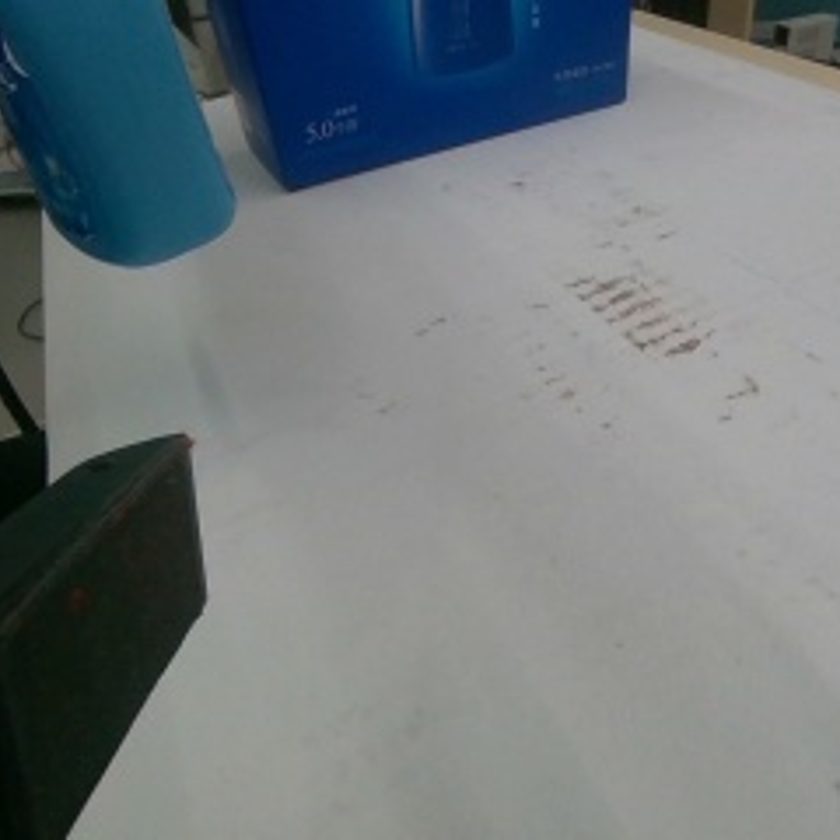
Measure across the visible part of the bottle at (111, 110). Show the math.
Actual span ≈ 5.9 cm
Edge pixels: (22, 146), (188, 79)
Apparent span = √((188 − 22)² + (146 − 79)²) = 179 px
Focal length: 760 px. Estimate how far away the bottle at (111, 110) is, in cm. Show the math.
Distance = focal length × actual span ÷ apparent span = 760 × 5.9 ÷ 179 = 25.1 cm
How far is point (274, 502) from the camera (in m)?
0.240
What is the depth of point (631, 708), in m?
0.175
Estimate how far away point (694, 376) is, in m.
0.264
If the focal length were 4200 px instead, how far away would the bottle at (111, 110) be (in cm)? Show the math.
Distance = focal length × actual span ÷ apparent span = 4200 × 5.9 ÷ 179 = 138.4 cm
